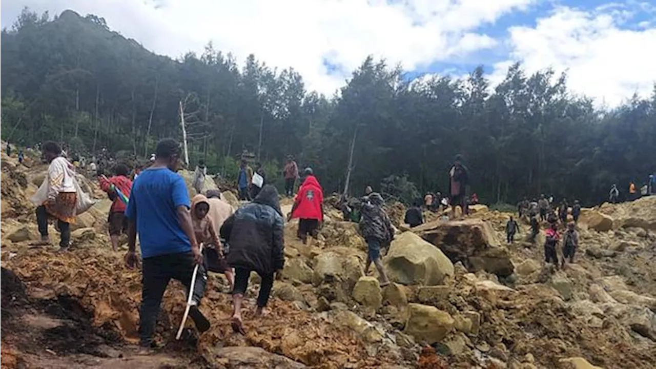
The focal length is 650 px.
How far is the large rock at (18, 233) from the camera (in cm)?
899.2
